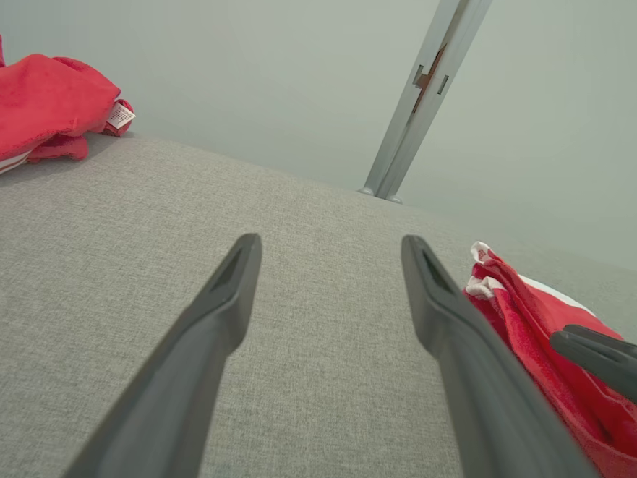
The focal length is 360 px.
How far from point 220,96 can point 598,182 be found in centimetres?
81.1

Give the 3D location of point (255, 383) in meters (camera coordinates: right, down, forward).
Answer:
(-0.035, 0.083, 0.204)

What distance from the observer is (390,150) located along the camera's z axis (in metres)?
0.72

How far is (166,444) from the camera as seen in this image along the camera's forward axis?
56 millimetres

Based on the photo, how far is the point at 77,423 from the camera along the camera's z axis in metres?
0.17

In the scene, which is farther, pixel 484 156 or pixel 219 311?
pixel 484 156

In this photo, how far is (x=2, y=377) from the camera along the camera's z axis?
0.17 meters

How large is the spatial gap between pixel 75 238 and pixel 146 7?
1.736 ft

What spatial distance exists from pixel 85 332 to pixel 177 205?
5.48 inches

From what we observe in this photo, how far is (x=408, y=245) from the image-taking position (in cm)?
10.1

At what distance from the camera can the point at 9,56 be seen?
2.056 feet

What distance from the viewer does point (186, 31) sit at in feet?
1.97

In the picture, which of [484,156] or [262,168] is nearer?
[262,168]

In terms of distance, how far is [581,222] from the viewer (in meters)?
0.80

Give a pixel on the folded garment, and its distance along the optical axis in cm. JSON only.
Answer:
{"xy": [538, 340], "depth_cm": 21.7}

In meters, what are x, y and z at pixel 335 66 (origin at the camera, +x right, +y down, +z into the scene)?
(0.034, -0.312, 0.627)

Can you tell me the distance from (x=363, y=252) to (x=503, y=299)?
0.13 meters
